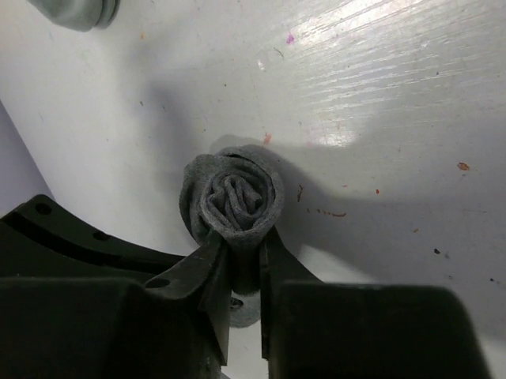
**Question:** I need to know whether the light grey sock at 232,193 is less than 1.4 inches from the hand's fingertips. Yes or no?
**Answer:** Yes.

